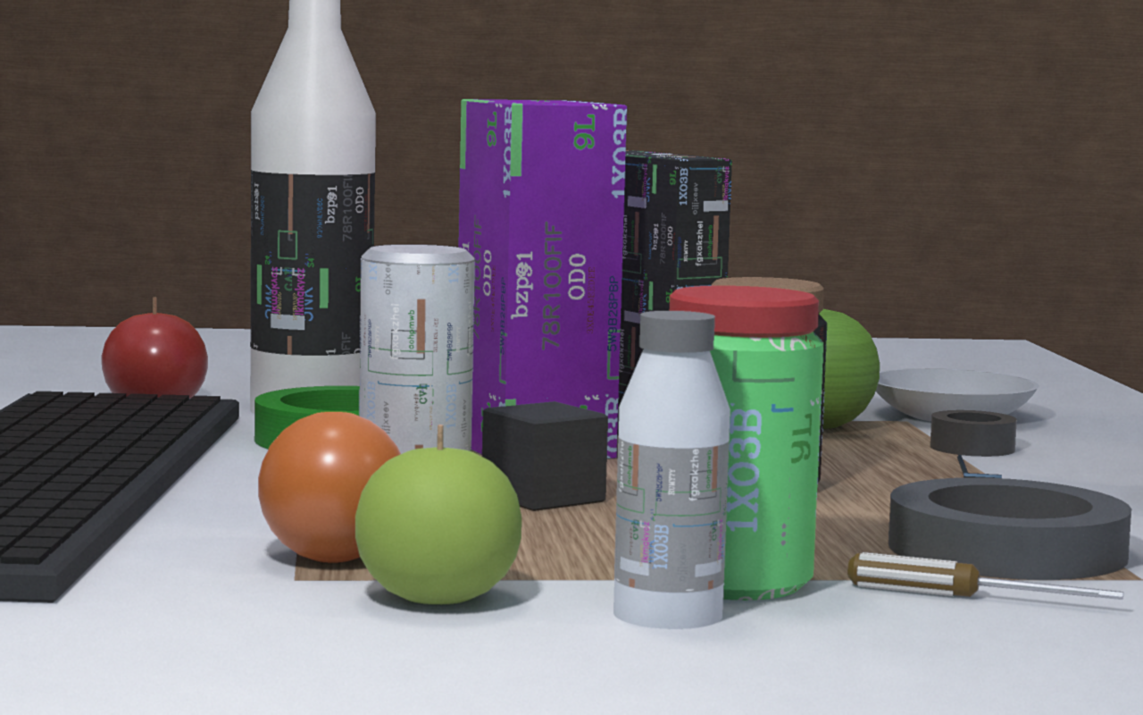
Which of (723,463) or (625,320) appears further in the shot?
(625,320)

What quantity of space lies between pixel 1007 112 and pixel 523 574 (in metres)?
2.978

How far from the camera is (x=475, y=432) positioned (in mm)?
1220

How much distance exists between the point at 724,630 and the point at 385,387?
219 mm

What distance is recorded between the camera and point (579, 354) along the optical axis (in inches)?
47.03

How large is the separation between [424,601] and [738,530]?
13.4cm

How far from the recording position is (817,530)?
1.045m

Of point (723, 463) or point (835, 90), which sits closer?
point (723, 463)

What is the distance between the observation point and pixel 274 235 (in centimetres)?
130.0

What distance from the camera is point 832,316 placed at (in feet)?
4.288

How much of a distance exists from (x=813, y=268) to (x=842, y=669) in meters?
3.097

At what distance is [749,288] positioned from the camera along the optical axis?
0.938m

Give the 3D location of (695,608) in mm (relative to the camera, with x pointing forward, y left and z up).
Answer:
(862, -50, -101)

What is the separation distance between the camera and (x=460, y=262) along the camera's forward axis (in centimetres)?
99.0

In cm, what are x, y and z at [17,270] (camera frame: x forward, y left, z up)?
(421.1, 108.7, 17.1)

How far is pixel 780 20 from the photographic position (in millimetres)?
3829

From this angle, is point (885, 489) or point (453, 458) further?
point (885, 489)
